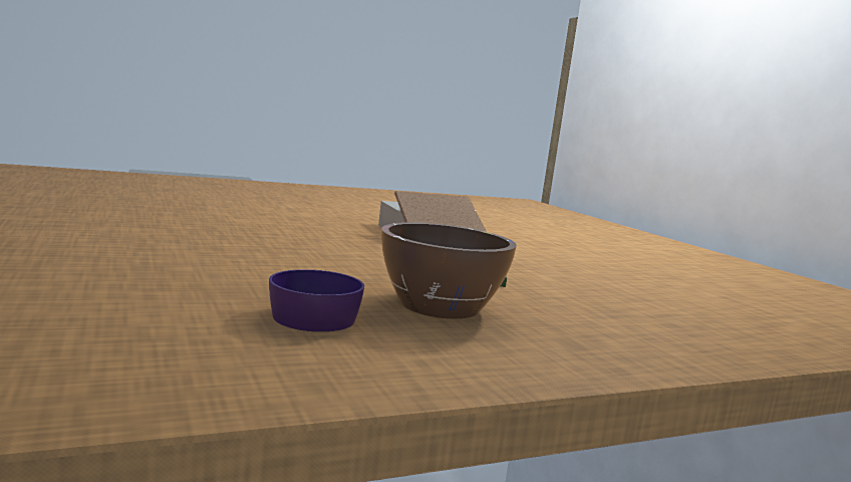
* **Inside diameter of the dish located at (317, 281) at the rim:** 5.4 cm
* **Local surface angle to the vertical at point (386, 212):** 1°
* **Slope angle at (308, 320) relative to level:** 78°
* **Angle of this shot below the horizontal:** 11°
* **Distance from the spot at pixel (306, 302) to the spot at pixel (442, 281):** 8.8 cm
